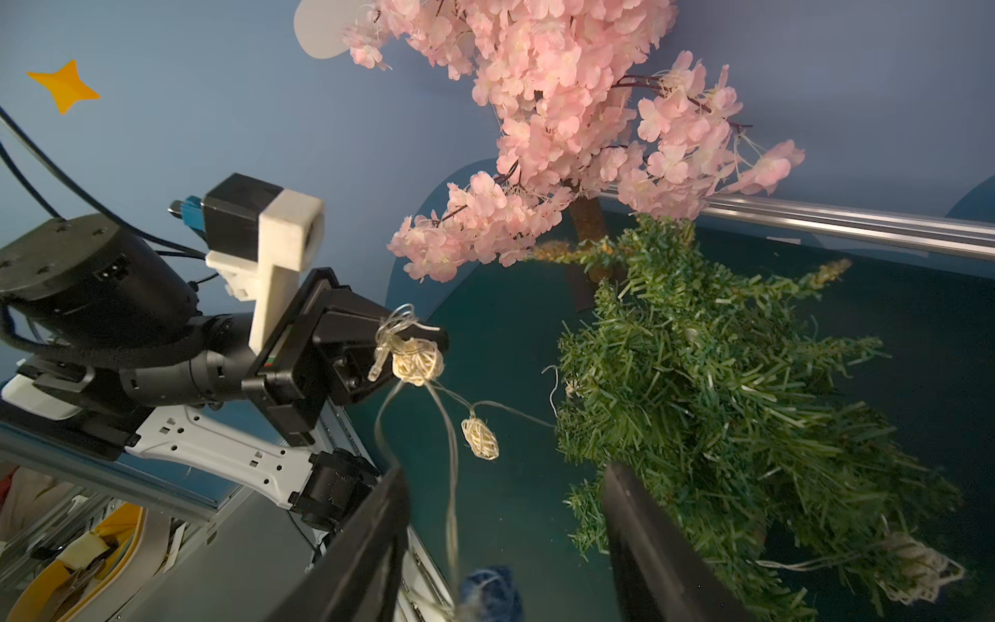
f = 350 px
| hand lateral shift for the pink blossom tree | Right: 5 centimeters. |
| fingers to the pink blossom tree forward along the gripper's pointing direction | 36 centimeters. |
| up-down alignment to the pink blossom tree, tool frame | Up: 13 centimeters. |
